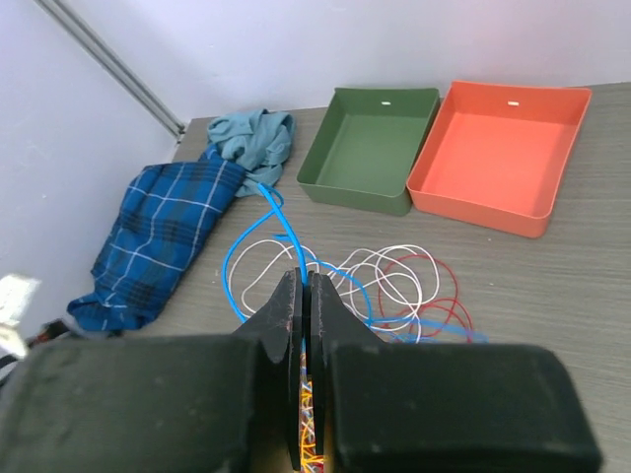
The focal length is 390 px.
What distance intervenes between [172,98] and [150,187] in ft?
0.810

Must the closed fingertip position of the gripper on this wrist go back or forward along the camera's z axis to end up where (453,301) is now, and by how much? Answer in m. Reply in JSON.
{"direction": "forward", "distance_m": 0.354}

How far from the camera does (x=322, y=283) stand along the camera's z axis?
0.414 ft

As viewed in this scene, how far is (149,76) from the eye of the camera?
2.686 ft

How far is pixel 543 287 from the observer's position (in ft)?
1.543

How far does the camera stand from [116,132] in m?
0.820

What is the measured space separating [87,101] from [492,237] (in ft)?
2.559

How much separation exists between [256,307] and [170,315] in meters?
0.173

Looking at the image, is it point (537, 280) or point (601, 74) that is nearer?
point (537, 280)

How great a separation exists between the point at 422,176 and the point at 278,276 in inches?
10.75

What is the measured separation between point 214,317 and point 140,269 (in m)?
0.156

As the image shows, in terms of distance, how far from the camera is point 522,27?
51.5cm

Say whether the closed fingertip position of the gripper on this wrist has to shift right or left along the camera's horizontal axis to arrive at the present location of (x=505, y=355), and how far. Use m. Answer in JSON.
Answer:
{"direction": "right", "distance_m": 0.019}

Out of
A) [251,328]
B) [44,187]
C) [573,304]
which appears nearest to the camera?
[251,328]

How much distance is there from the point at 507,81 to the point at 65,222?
2.706ft

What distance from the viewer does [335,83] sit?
27.43 inches

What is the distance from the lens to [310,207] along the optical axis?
66.2 centimetres

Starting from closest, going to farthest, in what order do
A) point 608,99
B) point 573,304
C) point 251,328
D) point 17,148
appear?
point 251,328 < point 573,304 < point 608,99 < point 17,148

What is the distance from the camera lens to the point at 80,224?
767 mm

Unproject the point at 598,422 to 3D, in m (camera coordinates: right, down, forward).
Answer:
(0.291, 0.192, 0.395)

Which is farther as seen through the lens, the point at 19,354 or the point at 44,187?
the point at 44,187

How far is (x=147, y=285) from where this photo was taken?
648mm

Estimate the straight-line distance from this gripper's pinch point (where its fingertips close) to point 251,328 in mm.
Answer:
62

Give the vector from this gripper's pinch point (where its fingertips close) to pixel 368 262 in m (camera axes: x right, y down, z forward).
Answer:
(0.079, 0.022, 0.425)

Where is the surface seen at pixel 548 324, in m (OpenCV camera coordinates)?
(0.273, 0.105, 0.451)

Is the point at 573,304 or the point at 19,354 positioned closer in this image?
the point at 19,354

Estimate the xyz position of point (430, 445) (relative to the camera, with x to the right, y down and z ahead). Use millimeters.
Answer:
(9, 16, 29)
